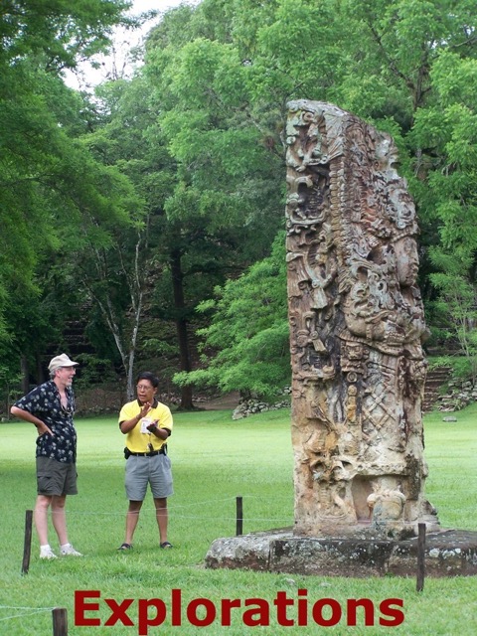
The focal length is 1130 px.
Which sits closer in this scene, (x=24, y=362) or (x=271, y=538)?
(x=271, y=538)

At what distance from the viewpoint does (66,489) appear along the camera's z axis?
420 inches

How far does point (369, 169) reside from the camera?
10.8 meters

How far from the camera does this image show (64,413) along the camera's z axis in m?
10.7

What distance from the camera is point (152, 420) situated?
437 inches

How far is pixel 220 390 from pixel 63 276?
871cm

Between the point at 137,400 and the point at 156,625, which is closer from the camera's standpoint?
the point at 156,625

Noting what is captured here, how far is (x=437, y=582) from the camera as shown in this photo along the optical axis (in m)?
8.68

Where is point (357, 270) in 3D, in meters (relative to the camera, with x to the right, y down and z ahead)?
(1.07, -0.43, 10.24)

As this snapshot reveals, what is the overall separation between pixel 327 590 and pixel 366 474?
1.57m

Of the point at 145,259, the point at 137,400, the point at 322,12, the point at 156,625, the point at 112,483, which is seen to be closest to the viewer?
the point at 156,625

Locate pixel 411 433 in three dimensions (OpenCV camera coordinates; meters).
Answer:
(1.56, 1.04, 10.21)

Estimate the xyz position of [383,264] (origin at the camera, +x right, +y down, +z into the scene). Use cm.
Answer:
(133, -49, 1045)

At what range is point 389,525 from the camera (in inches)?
380

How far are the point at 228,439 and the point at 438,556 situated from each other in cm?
2170

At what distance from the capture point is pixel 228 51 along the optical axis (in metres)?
39.8

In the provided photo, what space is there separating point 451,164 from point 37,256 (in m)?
20.3

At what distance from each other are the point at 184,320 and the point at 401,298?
39695 millimetres

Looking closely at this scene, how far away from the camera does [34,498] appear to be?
1625 centimetres

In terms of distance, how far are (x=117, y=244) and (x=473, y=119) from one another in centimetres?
1910

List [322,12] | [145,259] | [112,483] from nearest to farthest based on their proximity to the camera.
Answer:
[112,483] → [322,12] → [145,259]

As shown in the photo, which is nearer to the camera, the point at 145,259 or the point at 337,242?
the point at 337,242

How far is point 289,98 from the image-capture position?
3822 cm
